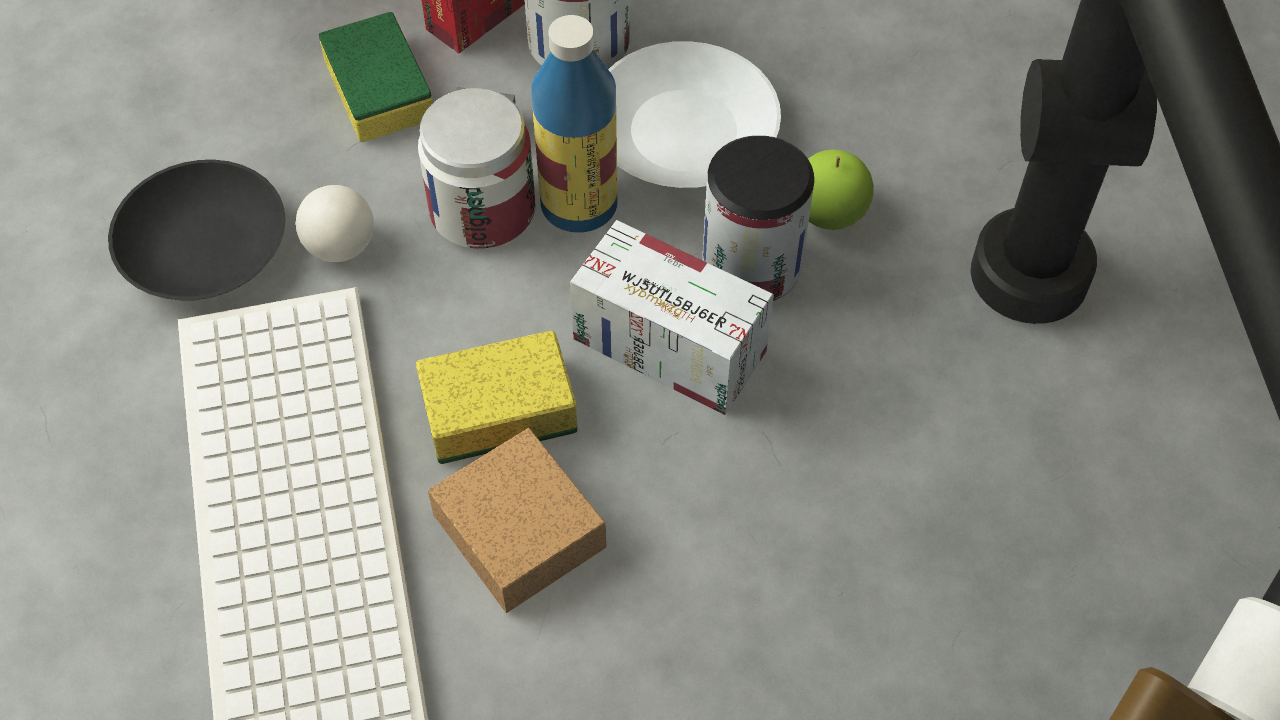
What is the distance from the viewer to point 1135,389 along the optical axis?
3.778ft

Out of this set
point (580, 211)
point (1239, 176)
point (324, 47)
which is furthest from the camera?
point (324, 47)

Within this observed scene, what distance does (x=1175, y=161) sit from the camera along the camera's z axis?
1263 mm

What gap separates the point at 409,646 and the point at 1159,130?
2.331 feet

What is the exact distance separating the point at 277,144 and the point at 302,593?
1.293 ft

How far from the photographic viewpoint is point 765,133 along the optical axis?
4.109ft

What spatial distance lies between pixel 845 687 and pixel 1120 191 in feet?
1.532

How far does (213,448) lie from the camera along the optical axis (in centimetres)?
110.5

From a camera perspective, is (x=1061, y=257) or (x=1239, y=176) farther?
(x=1061, y=257)

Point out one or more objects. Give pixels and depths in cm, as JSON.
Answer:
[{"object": "plate", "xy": [687, 109], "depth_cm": 128.5}]

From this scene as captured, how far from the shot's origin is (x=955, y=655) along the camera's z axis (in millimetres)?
1044

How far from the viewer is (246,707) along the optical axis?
100.6 cm

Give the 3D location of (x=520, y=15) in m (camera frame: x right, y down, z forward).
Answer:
(-0.099, -0.286, 1.345)

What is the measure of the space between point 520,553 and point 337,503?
135 mm

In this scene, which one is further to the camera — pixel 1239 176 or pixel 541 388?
pixel 541 388

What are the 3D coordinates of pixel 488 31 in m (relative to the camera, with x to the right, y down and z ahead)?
(-0.125, -0.271, 1.334)

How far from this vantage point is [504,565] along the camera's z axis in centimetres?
103.5

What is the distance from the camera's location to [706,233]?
1.159m
